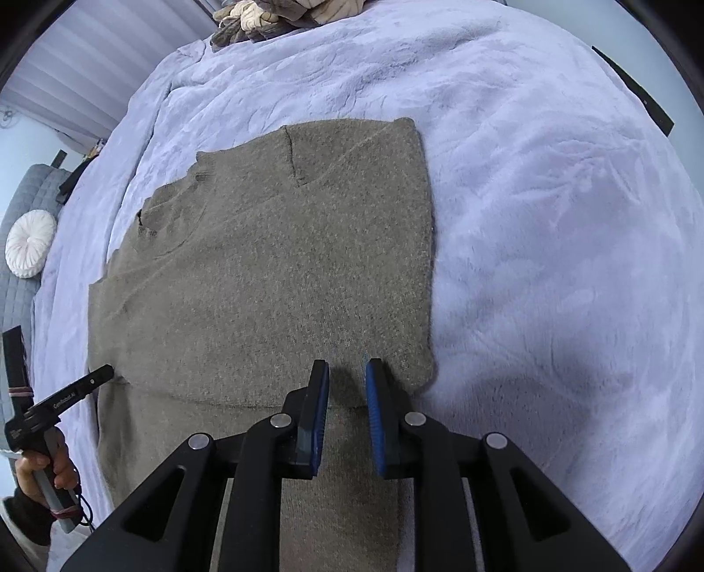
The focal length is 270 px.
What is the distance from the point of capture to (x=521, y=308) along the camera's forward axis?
9.9 centimetres

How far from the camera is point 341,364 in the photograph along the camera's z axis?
0.435ft

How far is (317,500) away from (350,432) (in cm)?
4.9

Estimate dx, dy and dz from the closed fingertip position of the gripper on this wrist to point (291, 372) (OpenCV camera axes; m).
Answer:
(-0.031, 0.003, 0.013)

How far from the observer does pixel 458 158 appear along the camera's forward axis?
0.12 metres

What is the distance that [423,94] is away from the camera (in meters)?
0.14

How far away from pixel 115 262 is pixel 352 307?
35.5cm

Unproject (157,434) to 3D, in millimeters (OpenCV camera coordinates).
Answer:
(-174, 123, 184)

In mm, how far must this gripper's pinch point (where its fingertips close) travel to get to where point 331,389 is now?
12

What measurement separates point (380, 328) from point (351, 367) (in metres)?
0.02

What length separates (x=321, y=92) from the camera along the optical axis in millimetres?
175

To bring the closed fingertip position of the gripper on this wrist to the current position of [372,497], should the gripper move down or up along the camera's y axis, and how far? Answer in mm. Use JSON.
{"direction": "down", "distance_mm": 62}

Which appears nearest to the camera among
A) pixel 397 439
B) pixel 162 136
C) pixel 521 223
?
pixel 397 439

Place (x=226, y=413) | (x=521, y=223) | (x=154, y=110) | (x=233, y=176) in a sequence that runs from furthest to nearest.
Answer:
1. (x=154, y=110)
2. (x=233, y=176)
3. (x=226, y=413)
4. (x=521, y=223)

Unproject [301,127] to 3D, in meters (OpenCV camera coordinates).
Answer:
(-0.033, -0.131, 0.172)

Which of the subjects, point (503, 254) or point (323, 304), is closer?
point (503, 254)

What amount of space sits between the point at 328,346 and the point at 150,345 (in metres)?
0.19

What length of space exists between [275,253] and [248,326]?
4.8 cm

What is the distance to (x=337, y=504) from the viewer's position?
115 millimetres

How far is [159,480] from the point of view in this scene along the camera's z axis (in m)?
0.05

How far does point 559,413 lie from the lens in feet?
0.27

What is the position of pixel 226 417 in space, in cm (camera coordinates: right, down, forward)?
(-7.9, 7.7, 15.6)

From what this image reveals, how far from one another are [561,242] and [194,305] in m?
0.23

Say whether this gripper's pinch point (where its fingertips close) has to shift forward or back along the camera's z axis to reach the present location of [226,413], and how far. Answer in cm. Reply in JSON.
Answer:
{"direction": "forward", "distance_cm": 2.8}

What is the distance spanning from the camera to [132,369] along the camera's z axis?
8.39 inches

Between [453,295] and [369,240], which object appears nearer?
[453,295]

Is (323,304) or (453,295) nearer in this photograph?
(453,295)
